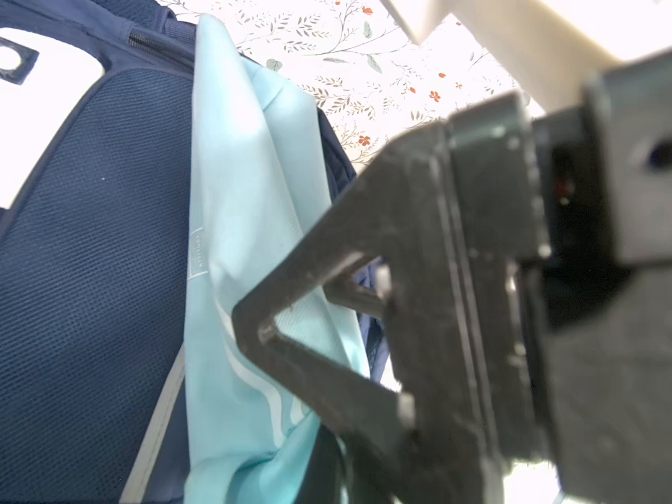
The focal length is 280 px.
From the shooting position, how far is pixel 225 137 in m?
0.129

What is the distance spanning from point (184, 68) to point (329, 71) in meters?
0.187

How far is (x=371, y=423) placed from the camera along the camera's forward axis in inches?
2.60

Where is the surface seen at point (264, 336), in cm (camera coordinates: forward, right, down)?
(9.1, -2.3, 2.5)

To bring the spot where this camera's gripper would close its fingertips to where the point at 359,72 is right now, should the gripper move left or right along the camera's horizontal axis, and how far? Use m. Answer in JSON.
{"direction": "right", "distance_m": 0.029}

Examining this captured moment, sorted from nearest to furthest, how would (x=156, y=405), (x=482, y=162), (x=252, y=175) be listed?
(x=482, y=162) < (x=252, y=175) < (x=156, y=405)

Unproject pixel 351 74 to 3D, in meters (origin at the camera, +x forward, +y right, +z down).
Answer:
(0.354, 0.020, -0.208)

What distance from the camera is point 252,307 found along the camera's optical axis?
0.297 feet

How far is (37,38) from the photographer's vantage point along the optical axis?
0.188 m

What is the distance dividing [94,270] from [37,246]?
2.9cm

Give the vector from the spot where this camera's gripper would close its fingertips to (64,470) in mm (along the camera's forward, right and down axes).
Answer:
(39, -128, 44)

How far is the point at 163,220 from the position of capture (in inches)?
6.97

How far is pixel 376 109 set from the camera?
34.7 centimetres

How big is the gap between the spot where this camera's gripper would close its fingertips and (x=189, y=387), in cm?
7.5

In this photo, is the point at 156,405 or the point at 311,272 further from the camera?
the point at 156,405

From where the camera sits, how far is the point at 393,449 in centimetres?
6.1

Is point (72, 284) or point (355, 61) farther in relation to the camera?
point (355, 61)

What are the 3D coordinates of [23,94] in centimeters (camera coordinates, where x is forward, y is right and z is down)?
(17.7, -19.3, -9.1)

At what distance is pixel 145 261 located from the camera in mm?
168

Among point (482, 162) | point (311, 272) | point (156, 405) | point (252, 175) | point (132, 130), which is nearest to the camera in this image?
point (482, 162)

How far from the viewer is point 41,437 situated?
0.135 meters

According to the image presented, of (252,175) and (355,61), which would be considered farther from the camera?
(355,61)

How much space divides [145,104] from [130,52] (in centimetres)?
5.2

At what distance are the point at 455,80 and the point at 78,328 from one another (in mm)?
464

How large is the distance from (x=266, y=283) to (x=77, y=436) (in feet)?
0.448

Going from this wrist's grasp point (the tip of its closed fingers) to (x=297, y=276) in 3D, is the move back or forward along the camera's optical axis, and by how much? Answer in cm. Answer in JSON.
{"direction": "back", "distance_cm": 1.8}

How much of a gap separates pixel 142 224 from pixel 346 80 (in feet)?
0.942
